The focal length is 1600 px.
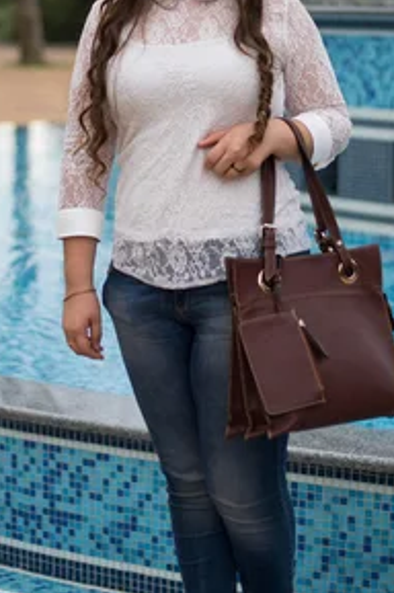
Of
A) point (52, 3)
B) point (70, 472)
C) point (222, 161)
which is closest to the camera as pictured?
point (222, 161)

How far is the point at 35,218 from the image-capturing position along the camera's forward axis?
9.02m

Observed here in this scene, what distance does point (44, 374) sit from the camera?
17.7 feet

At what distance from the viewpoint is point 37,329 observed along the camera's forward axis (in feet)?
20.0

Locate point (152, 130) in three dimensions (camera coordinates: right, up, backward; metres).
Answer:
(-0.07, 0.28, -2.68)

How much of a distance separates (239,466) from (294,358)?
0.88ft

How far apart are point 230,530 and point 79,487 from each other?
1.38m

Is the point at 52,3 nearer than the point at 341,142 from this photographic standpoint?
No

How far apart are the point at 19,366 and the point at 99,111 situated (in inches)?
113

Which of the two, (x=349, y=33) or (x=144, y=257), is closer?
(x=144, y=257)

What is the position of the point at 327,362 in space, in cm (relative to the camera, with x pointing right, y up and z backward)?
(21, -11, -259)

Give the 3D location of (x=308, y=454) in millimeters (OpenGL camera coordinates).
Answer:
(264, -372, -3801)

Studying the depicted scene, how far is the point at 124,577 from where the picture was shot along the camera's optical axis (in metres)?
4.08

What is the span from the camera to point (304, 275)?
2.63 m

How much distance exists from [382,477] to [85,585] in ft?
2.87

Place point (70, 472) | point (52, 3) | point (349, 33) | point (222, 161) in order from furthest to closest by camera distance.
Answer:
point (52, 3), point (349, 33), point (70, 472), point (222, 161)

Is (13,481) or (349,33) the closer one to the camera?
(13,481)

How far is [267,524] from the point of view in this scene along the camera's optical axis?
2.80 metres

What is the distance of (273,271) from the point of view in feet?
8.52

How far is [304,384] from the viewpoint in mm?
2560

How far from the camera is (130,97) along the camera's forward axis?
8.74 ft

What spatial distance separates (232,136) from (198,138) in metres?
0.07

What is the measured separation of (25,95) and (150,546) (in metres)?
17.6
